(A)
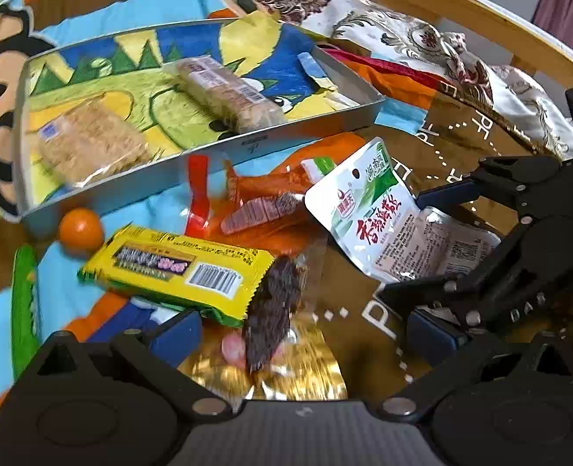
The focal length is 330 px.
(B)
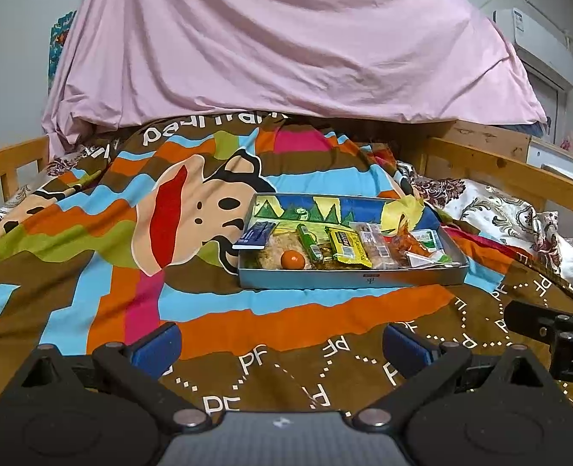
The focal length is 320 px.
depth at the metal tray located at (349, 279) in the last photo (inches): 16.6
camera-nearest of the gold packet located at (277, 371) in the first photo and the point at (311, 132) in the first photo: gold packet located at (277, 371) in the first photo
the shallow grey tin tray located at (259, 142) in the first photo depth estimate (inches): 9.8
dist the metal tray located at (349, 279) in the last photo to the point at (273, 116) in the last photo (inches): 20.3
